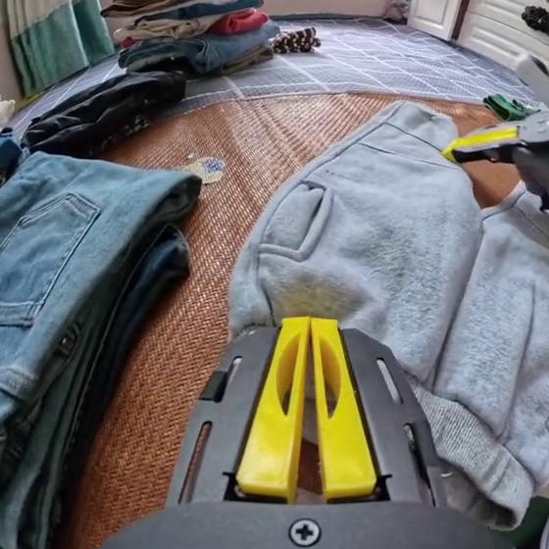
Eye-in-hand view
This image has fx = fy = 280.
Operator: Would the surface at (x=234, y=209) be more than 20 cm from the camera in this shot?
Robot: Yep
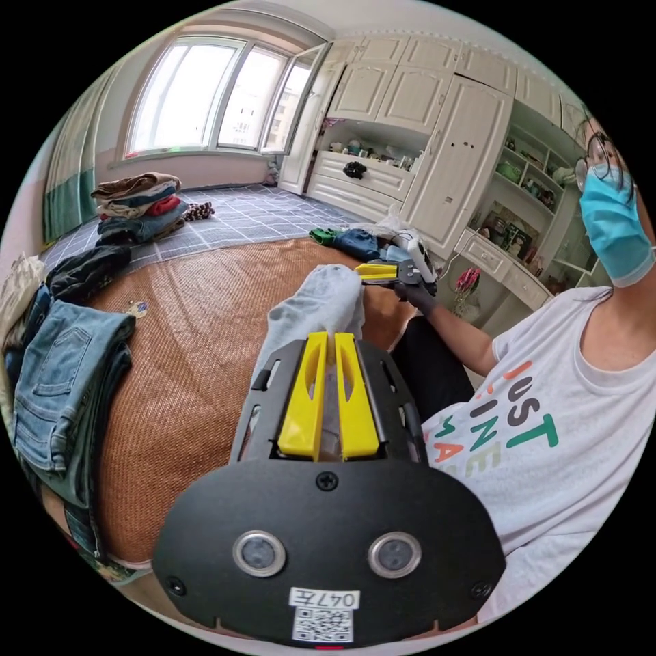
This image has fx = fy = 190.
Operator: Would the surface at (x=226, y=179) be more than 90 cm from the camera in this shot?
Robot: Yep
